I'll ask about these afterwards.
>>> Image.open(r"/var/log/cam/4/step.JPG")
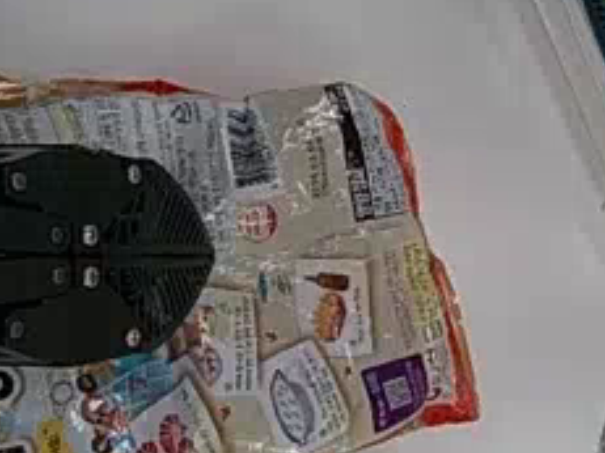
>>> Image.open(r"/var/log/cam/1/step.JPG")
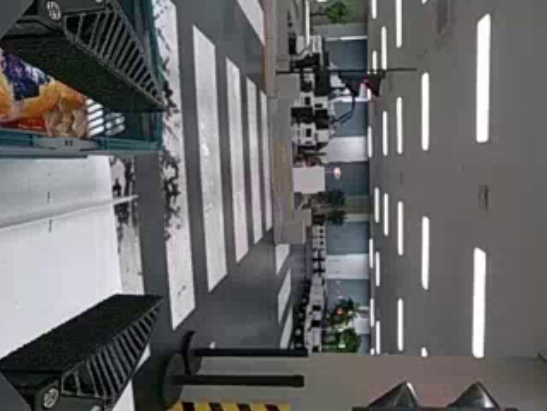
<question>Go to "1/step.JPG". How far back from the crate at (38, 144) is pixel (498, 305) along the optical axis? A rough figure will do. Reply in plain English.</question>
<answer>Pixel (498, 305) is farther from the camera than the crate at (38, 144) by 320 centimetres.</answer>
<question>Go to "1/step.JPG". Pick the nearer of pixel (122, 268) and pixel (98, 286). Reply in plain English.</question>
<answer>Checking pixel (122, 268) against pixel (98, 286), the one with less depth is pixel (98, 286).</answer>
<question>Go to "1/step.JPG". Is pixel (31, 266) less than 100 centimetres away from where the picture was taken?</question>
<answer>Yes.</answer>
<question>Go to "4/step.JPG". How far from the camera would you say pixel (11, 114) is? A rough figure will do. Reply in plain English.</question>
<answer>Pixel (11, 114) is at a depth of 20 centimetres.</answer>
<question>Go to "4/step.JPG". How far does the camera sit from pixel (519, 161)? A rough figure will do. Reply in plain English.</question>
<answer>The distance from the camera to pixel (519, 161) is 43 centimetres.</answer>
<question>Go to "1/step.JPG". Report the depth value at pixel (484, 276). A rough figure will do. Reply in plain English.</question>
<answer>Pixel (484, 276) appears at a camera distance of 381 centimetres.</answer>
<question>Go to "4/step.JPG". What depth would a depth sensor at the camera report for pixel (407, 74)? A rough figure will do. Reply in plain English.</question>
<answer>The scene depth at pixel (407, 74) is 34 centimetres.</answer>
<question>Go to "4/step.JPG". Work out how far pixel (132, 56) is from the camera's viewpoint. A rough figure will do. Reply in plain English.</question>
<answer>From where the picture was taken, pixel (132, 56) is about 24 centimetres away.</answer>
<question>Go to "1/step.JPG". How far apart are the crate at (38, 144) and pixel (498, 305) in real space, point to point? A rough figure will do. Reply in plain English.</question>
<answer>The distance from the crate at (38, 144) to pixel (498, 305) is 412 centimetres.</answer>
